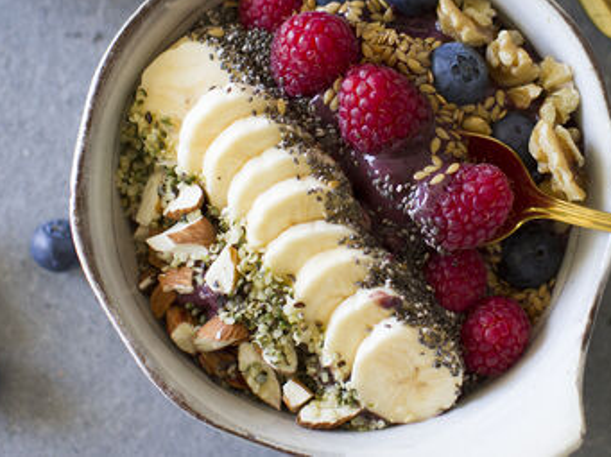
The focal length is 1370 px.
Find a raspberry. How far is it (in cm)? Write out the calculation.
Position in the image: (380, 108)
Edges: (339, 95), (425, 124)
Span in the image = √((425 − 339)² + (124 − 95)²) = 91 px
Physical span ≈ 2.1 cm
Depth = focal length × physical span / span in the image = 1370 × 2.1 / 91 = 31.6 cm
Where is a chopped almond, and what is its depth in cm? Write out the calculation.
Position in the image: (258, 375)
Edges: (240, 344), (278, 407)
Span in the image = √((278 − 240)² + (407 − 344)²) = 74 px
Physical span ≈ 1.8 cm
Depth = focal length × physical span / span in the image = 1370 × 1.8 / 74 = 33.3 cm
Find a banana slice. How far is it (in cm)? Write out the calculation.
Position in the image: (402, 375)
Edges: (362, 341), (445, 409)
Span in the image = √((445 − 362)² + (409 − 341)²) = 107 px
Physical span ≈ 2.6 cm
Depth = focal length × physical span / span in the image = 1370 × 2.6 / 107 = 33.3 cm
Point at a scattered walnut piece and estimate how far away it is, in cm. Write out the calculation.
Position in the image: (558, 158)
Edges: (540, 119), (577, 199)
Span in the image = √((577 − 540)² + (199 − 119)²) = 88 px
Physical span ≈ 2.2 cm
Depth = focal length × physical span / span in the image = 1370 × 2.2 / 88 = 34.3 cm
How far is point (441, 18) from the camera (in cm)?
34.4
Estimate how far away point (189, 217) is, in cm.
33.4
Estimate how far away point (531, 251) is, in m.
0.34
